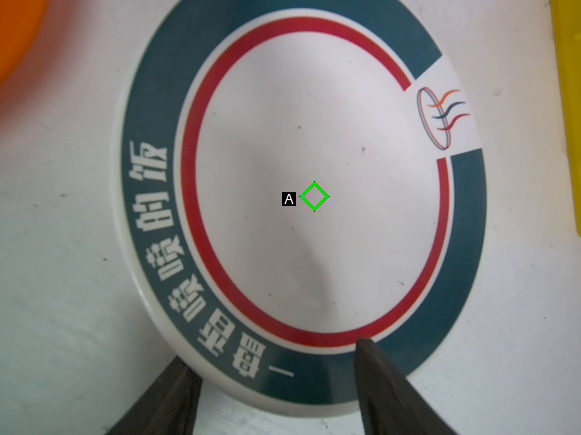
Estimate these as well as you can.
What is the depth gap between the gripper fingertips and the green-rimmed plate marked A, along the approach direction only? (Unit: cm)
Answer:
about 4.2 cm
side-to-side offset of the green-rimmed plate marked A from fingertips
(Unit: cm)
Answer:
right 1.6 cm
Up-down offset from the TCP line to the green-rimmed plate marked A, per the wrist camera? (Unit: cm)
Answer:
up 4.4 cm
